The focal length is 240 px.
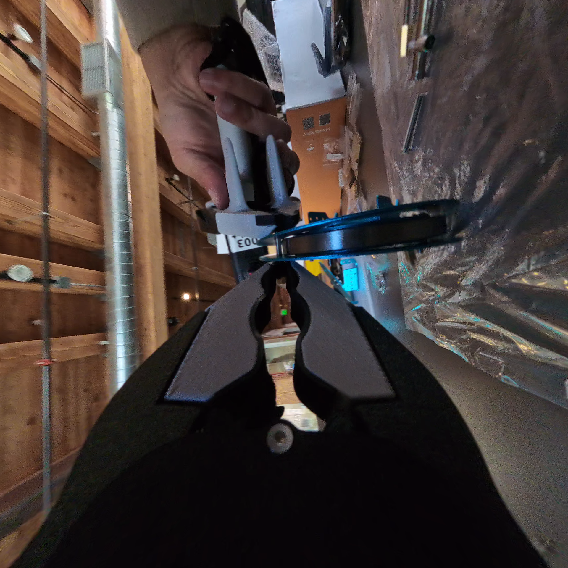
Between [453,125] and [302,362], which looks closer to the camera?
[302,362]

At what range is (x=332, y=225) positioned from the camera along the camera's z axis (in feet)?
0.334

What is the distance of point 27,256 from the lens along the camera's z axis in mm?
2231

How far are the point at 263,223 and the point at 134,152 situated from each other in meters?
3.924

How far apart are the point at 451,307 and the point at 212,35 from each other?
262 millimetres

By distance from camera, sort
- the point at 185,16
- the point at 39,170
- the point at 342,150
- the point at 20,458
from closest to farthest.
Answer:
1. the point at 185,16
2. the point at 342,150
3. the point at 20,458
4. the point at 39,170

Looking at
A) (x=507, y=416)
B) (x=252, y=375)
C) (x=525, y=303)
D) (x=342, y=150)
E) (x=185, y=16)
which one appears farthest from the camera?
(x=342, y=150)

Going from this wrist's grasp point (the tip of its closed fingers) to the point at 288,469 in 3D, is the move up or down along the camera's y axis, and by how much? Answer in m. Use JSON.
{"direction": "down", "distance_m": 0.051}

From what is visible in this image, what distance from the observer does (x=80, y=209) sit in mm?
2865

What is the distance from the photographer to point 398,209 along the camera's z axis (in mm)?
95

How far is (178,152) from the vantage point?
197mm

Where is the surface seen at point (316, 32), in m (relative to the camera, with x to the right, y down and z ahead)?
(0.054, -0.419, 0.396)

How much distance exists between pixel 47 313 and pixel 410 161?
251.8cm

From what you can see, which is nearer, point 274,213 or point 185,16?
point 274,213

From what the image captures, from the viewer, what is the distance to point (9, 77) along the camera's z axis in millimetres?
2034

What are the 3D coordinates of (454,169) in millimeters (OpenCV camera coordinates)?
(95, -63, 132)

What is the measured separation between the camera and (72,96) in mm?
2931

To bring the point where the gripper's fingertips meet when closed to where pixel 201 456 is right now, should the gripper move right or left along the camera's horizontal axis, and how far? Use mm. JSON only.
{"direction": "left", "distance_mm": 17}

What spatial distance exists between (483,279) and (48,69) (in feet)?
14.665

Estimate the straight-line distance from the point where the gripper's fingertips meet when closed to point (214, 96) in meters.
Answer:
0.143

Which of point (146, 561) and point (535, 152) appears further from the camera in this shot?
point (535, 152)

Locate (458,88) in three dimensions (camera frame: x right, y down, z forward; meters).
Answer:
(0.088, -0.099, 0.120)

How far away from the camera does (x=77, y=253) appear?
271.9 cm

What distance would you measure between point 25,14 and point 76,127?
3.983 feet

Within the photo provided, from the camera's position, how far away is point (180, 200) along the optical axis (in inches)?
186.72

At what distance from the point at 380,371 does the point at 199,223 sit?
176mm

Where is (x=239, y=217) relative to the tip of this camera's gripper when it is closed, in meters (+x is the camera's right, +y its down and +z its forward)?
(-0.027, -0.026, -0.008)
